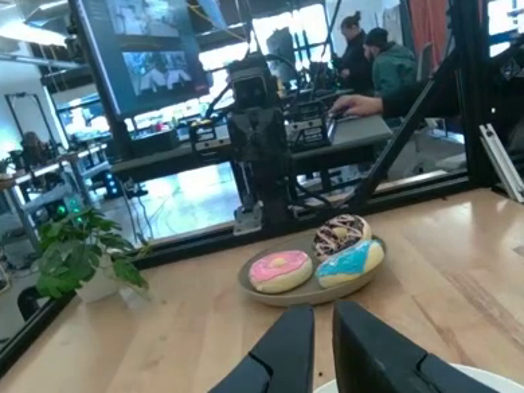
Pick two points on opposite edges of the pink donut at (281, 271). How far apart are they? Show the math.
Actual size ≈ 7.9 cm
Edge pixels: (250, 281), (311, 261)
Size in pixels = √((311 − 250)² + (281 − 261)²) = 64 px
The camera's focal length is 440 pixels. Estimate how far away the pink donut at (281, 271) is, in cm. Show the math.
Distance = focal length × actual size ÷ size in pixels = 440 × 7.9 ÷ 64 = 54.3 cm
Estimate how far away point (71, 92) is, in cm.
425.3
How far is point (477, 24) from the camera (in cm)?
65.0
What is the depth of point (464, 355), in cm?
36.1
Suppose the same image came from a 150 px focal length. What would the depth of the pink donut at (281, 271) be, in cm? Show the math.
Distance = focal length × actual size ÷ size in pixels = 150 × 7.9 ÷ 64 = 18.5 cm
